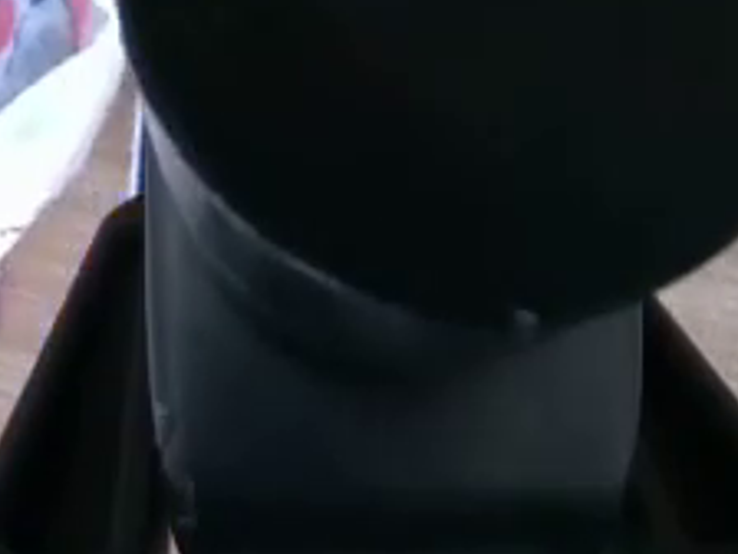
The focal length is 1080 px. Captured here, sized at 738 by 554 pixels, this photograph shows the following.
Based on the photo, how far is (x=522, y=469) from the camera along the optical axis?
8.4 centimetres

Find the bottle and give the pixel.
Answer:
(479, 21)

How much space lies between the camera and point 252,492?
3.24 inches

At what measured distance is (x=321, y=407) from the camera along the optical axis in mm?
82

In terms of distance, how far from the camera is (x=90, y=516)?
8.7cm

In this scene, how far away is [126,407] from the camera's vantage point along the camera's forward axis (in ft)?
0.312

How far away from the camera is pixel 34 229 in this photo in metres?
0.376

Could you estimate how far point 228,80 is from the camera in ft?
0.178

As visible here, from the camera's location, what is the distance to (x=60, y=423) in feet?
0.305
